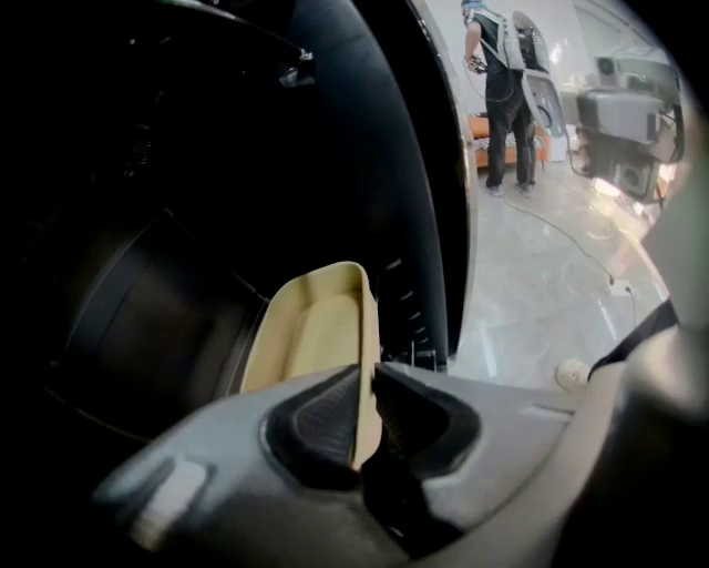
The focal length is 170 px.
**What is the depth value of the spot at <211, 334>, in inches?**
approximately 8.7 inches

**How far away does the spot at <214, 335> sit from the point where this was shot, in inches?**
approximately 8.8 inches

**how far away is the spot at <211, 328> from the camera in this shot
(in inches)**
approximately 8.8 inches

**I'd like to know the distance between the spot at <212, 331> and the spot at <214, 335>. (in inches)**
approximately 0.3 inches

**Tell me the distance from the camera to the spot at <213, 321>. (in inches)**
approximately 9.0 inches

